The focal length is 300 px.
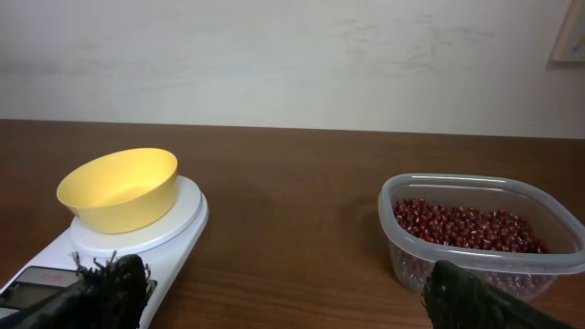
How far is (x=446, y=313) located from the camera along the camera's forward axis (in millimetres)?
85

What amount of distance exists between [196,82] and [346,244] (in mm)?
464

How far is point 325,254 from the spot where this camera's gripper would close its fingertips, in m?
0.24

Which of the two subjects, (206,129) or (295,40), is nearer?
(295,40)

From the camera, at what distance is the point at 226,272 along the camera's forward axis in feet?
1.01

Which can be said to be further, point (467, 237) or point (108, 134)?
point (108, 134)

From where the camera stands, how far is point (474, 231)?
0.932 feet

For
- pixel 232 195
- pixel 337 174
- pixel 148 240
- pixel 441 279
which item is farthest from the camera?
pixel 337 174

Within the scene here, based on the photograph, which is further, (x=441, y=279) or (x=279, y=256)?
(x=279, y=256)

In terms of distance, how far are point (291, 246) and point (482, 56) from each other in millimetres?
474

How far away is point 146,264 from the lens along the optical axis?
0.29 metres

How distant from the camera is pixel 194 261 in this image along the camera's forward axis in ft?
1.06

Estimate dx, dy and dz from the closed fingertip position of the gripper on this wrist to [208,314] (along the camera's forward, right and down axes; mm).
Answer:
(172, -73, 102)

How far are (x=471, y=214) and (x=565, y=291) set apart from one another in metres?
0.10

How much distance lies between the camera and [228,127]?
651 mm

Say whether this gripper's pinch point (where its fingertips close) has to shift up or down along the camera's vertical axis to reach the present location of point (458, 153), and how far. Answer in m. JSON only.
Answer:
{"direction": "up", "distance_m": 0.052}

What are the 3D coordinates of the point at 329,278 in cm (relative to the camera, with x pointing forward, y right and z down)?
(29.8, 4.0, 11.5)

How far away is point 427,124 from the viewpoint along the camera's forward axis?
1.933ft

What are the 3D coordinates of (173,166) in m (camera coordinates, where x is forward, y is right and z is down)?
(0.344, -0.135, 0.003)

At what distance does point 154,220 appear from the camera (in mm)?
315

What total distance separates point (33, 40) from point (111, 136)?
0.27 metres

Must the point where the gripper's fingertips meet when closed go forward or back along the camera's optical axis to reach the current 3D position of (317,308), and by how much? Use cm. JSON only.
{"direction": "forward", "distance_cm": 17.5}

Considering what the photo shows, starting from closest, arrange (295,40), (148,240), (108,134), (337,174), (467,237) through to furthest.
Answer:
(467,237), (148,240), (337,174), (295,40), (108,134)

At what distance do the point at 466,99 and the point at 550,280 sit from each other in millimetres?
413

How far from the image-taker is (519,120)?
0.56 m

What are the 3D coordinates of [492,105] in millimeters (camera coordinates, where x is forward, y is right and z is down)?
(553, 381, -110)

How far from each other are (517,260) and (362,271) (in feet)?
0.44
